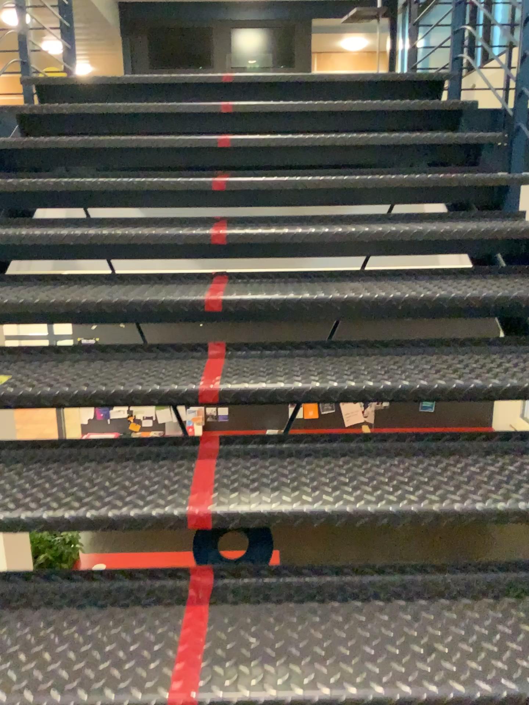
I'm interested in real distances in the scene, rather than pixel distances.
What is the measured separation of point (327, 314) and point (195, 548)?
2.65 feet

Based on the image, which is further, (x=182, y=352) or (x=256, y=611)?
(x=182, y=352)

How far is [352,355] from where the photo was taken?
1649 millimetres

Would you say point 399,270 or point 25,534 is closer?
point 25,534

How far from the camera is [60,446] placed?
1459mm

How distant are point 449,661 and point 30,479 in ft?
3.07

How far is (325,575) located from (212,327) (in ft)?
2.65

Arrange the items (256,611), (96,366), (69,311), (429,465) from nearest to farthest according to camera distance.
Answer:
(256,611)
(429,465)
(96,366)
(69,311)

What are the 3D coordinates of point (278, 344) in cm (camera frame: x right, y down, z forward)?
(4, 0, 173)

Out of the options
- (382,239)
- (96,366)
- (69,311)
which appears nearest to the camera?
(96,366)

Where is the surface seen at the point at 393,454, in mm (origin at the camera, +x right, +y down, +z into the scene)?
(318, 267, 1420)

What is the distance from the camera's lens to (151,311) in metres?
1.71

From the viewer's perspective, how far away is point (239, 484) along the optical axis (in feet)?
4.22

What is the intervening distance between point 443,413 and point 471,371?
0.13 metres

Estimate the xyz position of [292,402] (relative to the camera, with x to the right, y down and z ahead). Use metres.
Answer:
(0.07, 0.14, 1.45)

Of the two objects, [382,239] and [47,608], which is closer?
[47,608]

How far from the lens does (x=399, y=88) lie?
279 centimetres

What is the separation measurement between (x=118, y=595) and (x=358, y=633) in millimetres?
482

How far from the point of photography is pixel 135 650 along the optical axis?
1037 millimetres

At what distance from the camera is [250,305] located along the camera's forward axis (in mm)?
1704

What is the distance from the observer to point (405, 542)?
4.01 ft

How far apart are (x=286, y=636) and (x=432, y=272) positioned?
127cm

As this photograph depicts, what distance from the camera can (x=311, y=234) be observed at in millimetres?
2129
